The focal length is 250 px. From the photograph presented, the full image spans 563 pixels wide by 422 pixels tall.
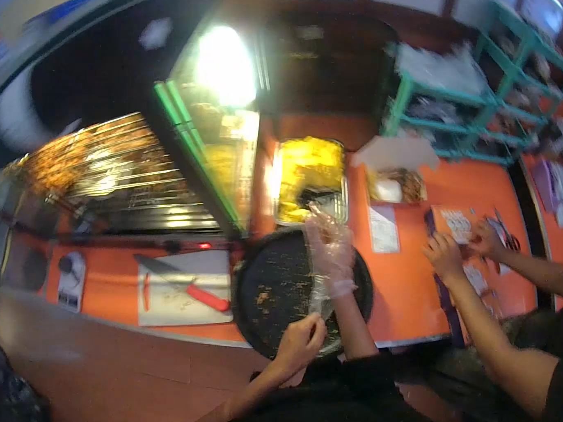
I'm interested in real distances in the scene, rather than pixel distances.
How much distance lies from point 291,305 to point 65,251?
0.87m

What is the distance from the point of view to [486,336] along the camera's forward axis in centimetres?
31.6

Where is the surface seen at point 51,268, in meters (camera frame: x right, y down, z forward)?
(-0.921, 0.207, 0.677)

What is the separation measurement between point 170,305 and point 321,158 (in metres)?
0.61

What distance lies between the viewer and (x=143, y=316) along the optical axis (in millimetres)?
624

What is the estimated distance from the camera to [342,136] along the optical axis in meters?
1.10

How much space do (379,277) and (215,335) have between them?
463 mm

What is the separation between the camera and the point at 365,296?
56.4 centimetres

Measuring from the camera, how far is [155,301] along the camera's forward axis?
2.082 ft

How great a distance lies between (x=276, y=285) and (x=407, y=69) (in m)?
0.65

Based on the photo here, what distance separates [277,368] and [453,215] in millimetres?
631

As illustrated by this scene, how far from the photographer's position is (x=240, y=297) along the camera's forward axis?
590 mm

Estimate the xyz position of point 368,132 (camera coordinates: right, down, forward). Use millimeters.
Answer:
(452, -416, 1222)

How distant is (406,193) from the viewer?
0.70 meters

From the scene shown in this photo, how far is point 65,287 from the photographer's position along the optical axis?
639 mm

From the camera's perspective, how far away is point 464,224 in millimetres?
612

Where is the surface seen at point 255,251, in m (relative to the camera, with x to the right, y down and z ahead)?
(-0.066, 0.105, 0.643)

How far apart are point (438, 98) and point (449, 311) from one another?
591mm
